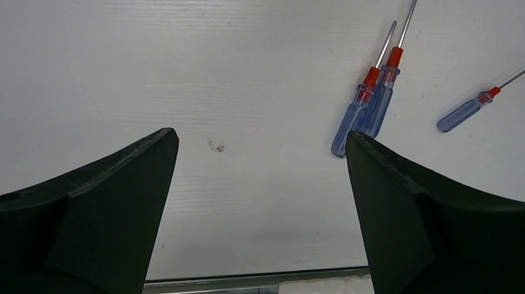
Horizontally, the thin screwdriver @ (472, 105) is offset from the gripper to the right.
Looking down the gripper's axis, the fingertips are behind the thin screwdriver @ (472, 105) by 154 millimeters.
